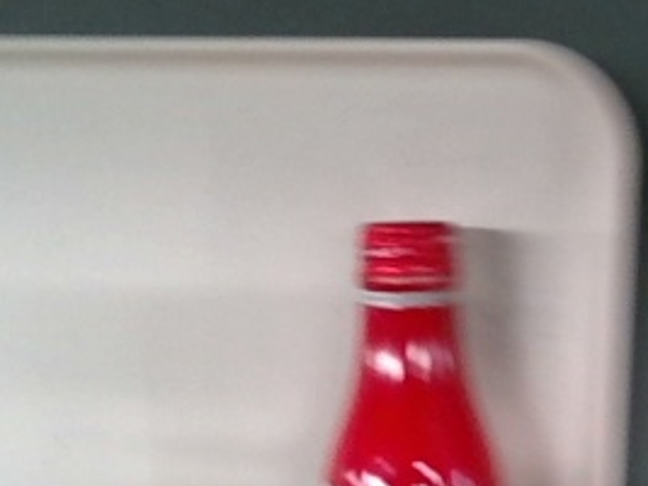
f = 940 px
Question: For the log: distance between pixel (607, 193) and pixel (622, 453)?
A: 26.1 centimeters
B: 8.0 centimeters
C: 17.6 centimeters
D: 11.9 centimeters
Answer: B: 8.0 centimeters

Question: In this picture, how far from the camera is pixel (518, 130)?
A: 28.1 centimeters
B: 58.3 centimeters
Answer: A: 28.1 centimeters

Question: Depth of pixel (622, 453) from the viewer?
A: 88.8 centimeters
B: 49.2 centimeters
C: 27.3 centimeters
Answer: C: 27.3 centimeters

